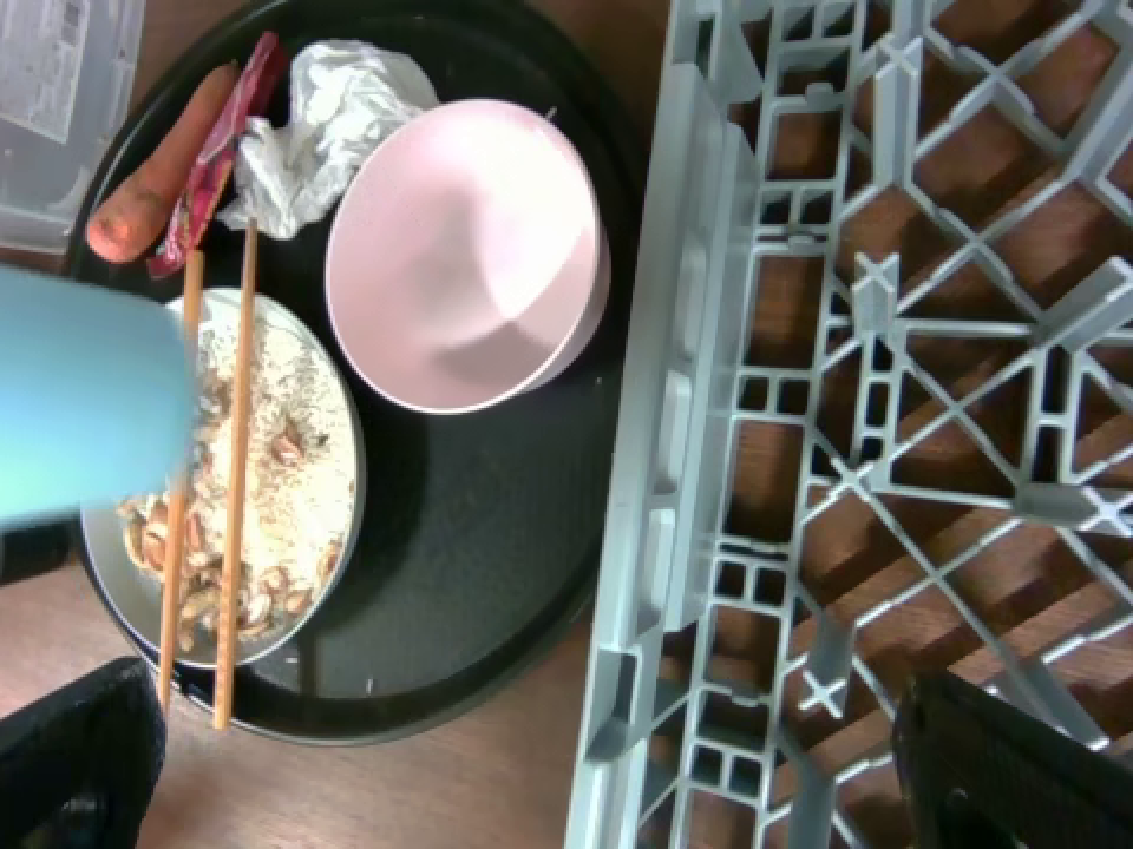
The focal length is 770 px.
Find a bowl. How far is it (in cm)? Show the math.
Location: (468, 246)
Endpoints: (326, 290), (599, 222)
Size in the image = √((599 − 326)² + (290 − 222)²) = 281 px
Actual size ≈ 11.4 cm
Depth = focal length × actual size ÷ size in the image = 770 × 11.4 ÷ 281 = 31.2 cm
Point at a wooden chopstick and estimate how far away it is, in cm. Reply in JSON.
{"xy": [197, 255], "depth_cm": 37.9}
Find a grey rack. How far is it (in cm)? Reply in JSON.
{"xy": [730, 215], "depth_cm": 24.4}
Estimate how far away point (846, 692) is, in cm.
25.8
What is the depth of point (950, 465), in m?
0.251
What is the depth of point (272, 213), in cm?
38.4
